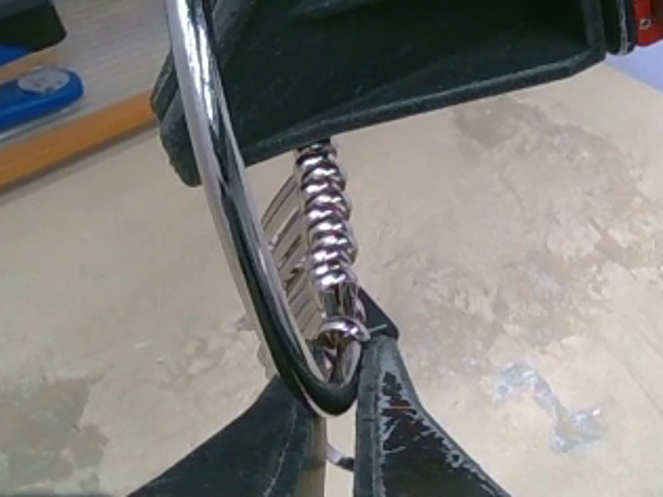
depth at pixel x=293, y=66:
143 mm.
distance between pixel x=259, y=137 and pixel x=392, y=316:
287 mm.
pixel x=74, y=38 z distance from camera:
556 mm.
